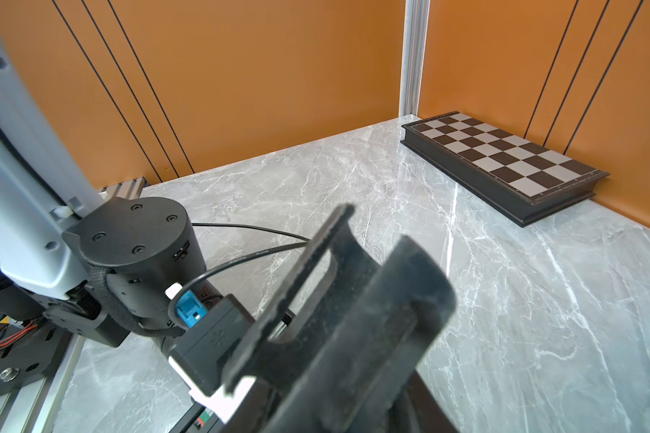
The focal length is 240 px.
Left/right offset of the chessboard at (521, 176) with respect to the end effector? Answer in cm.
Right: 28 cm.
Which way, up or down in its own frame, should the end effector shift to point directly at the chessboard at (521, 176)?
Down.
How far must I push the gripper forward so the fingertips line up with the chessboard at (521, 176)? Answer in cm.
30 cm.
